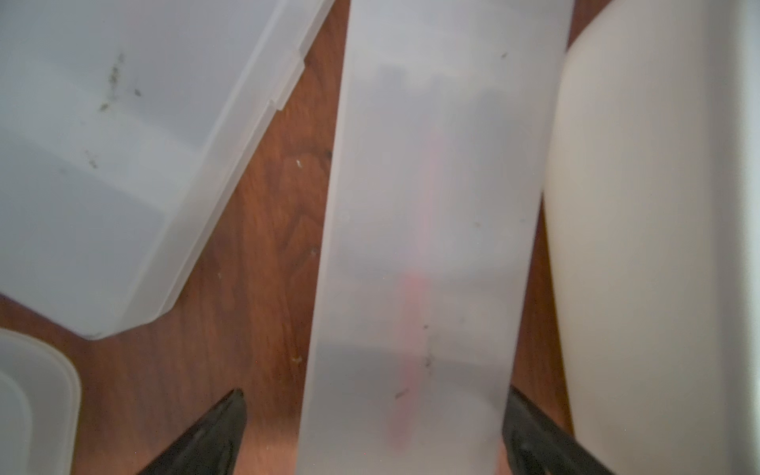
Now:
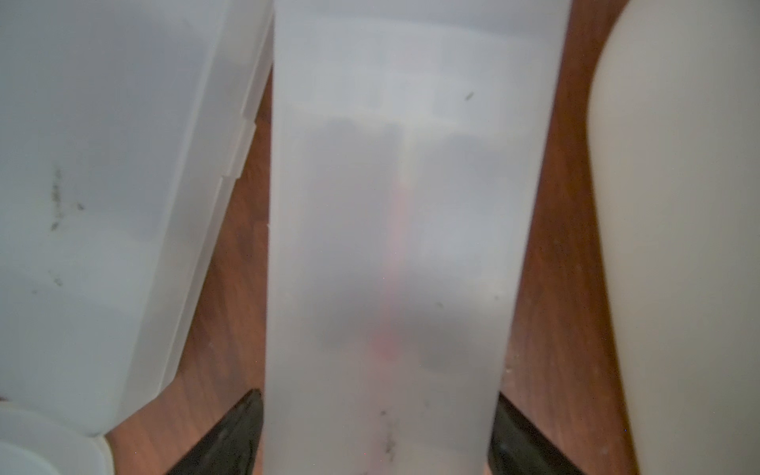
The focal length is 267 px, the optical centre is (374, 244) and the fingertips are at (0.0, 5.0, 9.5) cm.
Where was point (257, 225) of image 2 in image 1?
[288, 160]
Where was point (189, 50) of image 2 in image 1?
out of view
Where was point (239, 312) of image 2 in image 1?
[255, 244]
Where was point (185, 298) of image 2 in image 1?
[209, 215]
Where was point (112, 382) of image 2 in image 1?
[122, 280]
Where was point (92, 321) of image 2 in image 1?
[116, 214]
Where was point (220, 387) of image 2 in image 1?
[222, 321]
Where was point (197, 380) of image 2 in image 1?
[198, 312]
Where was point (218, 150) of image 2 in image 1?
[269, 77]
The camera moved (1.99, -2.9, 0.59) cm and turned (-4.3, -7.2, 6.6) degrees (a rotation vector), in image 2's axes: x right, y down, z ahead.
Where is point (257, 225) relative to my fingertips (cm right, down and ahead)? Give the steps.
In image 1: (288, 160)
Lens distortion: small
Corrected for the turn = (288, 160) rotated by (4.3, 7.2, -6.6) degrees = (312, 149)
Disparity in y = 149 - 225 = -76 px
Pixels from centre = 149 - 244 = -95 px
Depth = (focal length * move down - pixels from centre * move ahead) / disparity = (267 * (-2.9) - (-95) * 0.59) / (-76) = (-774.3 - (-56.05)) / (-76) = -718.25 / (-76) = 9.5 cm
Right of the camera = (x - centre x) * depth / focal length = (257 - 374) * 9.5 / 267 = -4.2 cm
Down from the camera = (y - centre y) * depth / focal length = (225 - 244) * 9.5 / 267 = -0.7 cm
From the fingertips = (right, down, depth) - fingertips = (-4.2, -0.7, 9.5) - (0.0, 5.0, 9.5) = (-4.2, -5.7, 0.0) cm
If I closed now, would that point be between the fingertips? no
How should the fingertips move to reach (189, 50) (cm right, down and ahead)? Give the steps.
In image 1: out of view, so can't triangulate
Depth by eye ~ 7.8 cm
Right of the camera ~ -5.5 cm
Down from the camera ~ -5.4 cm
From the fingertips = (right, down, depth) - fingertips = (-5.5, -5.4, 7.8) - (0.0, 5.0, 9.5) = (-5.5, -10.4, -1.7) cm
If I closed now, would that point be between the fingertips? no
